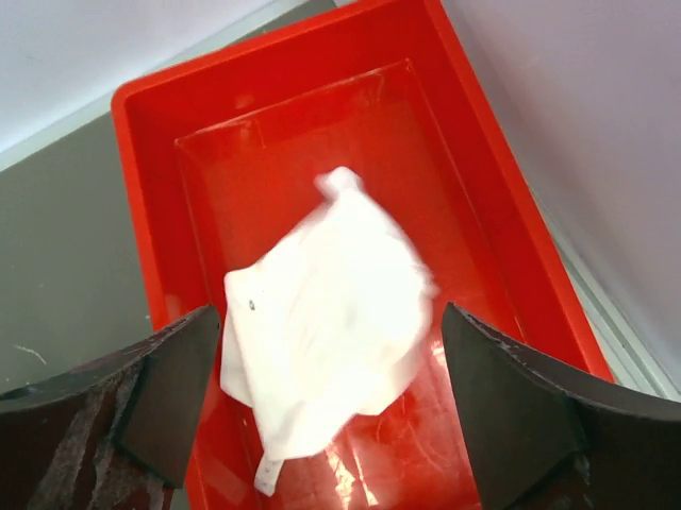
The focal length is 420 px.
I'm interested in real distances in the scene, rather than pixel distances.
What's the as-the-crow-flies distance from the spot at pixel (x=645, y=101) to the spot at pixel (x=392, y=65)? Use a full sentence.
The estimated distance from the spot at pixel (x=392, y=65) to the spot at pixel (x=645, y=101) is 230 millimeters.
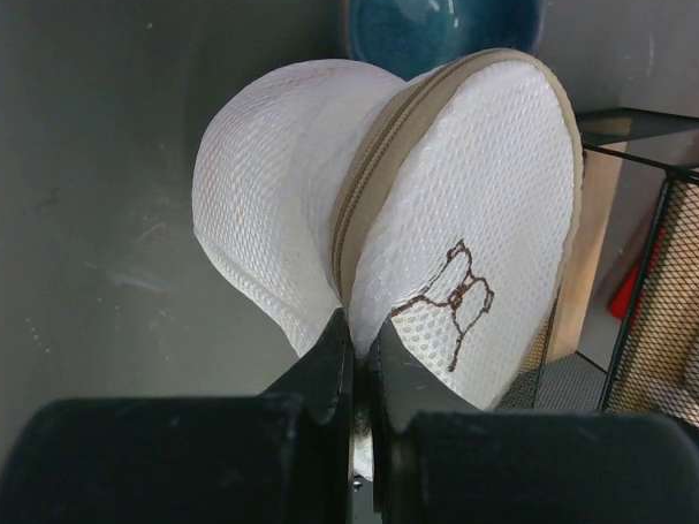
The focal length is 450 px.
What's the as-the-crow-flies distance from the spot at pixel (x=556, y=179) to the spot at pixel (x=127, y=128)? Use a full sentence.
The estimated distance from the spot at pixel (x=127, y=128) to the spot at pixel (x=556, y=179) is 243 millimeters.
